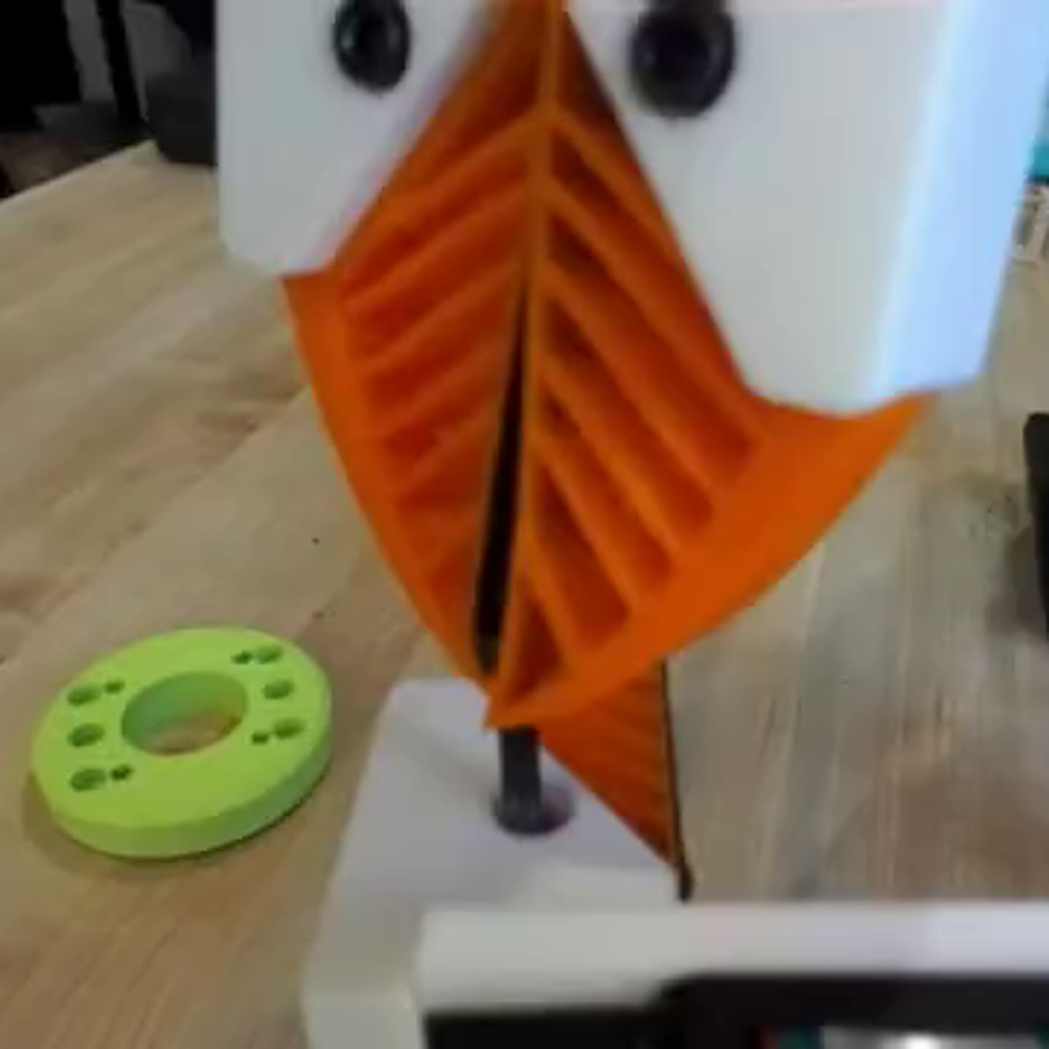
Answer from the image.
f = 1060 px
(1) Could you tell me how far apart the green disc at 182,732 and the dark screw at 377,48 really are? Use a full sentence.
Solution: The actual distance between the green disc at 182,732 and the dark screw at 377,48 is close to 29.1 centimeters.
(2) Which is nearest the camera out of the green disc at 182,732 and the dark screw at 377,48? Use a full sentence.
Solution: Of the dark screw at 377,48 and the green disc at 182,732, the one nearer the lens is the dark screw.
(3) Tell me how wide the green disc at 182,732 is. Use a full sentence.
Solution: The breadth of the green disc at 182,732 is about 8.8 centimeters.
